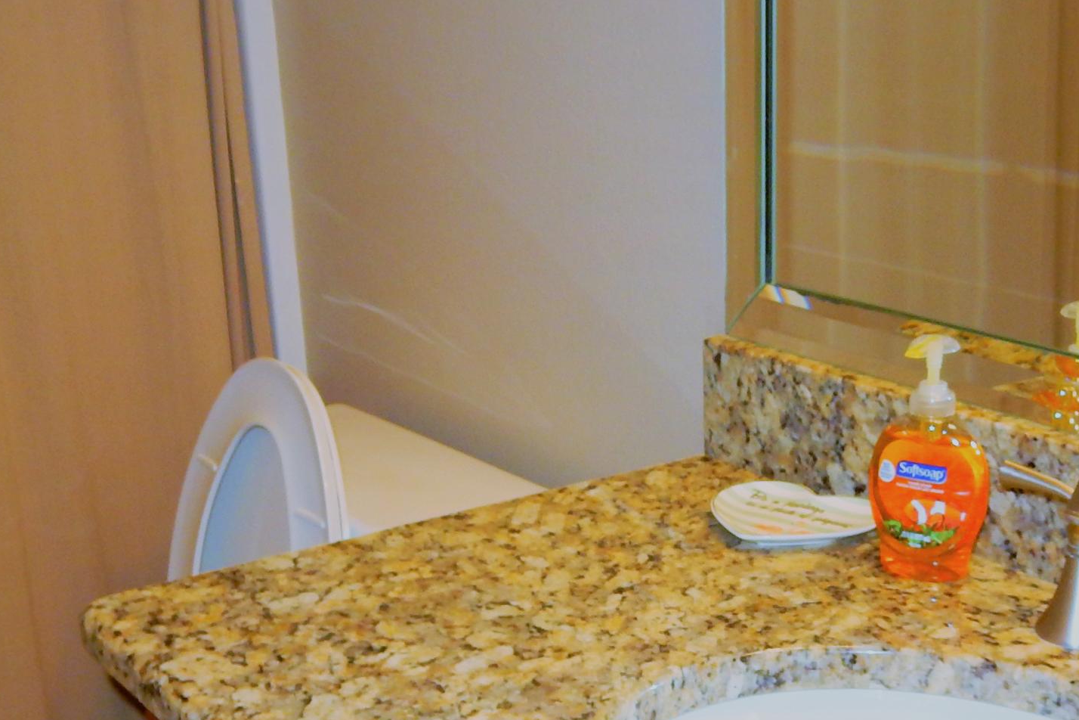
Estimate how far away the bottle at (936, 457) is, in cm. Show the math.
Opposite edges: (930, 333), (930, 581)
Actual span: about 17.4 cm
Span in the image = 581 - 333 = 248 px
Focal length: about 1640 px
Depth = focal length * actual span / span in the image = 1640 * 17.4 / 248 = 115.1 cm
